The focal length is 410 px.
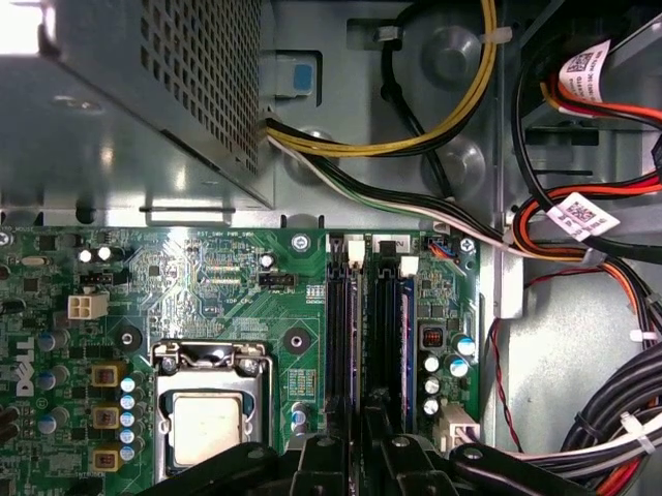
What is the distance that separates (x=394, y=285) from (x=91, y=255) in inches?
5.07

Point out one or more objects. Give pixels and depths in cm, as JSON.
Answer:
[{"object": "shiny square chip holder", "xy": [212, 414], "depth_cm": 17.6}, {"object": "green board", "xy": [208, 269], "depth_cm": 18.2}]

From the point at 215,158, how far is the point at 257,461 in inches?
2.82

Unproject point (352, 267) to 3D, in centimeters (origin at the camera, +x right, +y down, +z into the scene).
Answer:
(0.9, 0.5, 16.4)

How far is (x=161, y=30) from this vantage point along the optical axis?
0.214 feet

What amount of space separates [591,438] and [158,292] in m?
0.175

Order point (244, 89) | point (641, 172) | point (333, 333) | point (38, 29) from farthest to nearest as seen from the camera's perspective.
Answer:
point (641, 172) > point (333, 333) > point (244, 89) > point (38, 29)

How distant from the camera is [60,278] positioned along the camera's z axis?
0.182 metres

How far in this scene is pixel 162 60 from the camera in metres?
0.066

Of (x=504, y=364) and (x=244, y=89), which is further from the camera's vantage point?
(x=504, y=364)

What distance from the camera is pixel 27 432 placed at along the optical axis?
7.12 inches

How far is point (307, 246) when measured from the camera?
0.181 metres

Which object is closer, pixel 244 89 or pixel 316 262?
pixel 244 89

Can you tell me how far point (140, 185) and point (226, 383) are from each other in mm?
94

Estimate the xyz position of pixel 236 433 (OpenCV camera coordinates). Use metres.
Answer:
(-0.040, 0.078, 0.176)

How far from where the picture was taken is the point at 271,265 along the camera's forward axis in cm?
18.1

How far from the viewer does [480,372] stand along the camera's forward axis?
18.6 centimetres

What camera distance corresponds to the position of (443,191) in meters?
0.188
